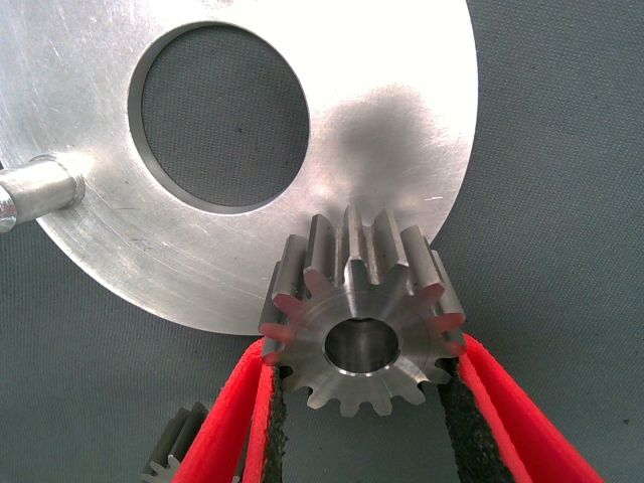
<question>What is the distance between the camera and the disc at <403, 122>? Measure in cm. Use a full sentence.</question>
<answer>The camera is separated from the disc at <403, 122> by 10.0 cm.</answer>
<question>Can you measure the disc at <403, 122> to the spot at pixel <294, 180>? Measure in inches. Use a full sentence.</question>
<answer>A string stretched from the disc at <403, 122> to the spot at pixel <294, 180> would measure 1.3 in.</answer>
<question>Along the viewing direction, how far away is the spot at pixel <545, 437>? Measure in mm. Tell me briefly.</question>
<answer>The depth of the spot at pixel <545, 437> is 62 mm.</answer>
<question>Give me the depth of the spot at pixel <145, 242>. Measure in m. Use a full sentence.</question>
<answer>From where the picture was taken, the spot at pixel <145, 242> is about 0.121 m away.</answer>
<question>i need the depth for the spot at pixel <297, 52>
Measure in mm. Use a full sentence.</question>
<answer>The distance between the lens and the spot at pixel <297, 52> is 96 mm.</answer>
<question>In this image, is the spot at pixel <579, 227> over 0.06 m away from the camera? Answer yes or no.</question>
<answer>Yes</answer>
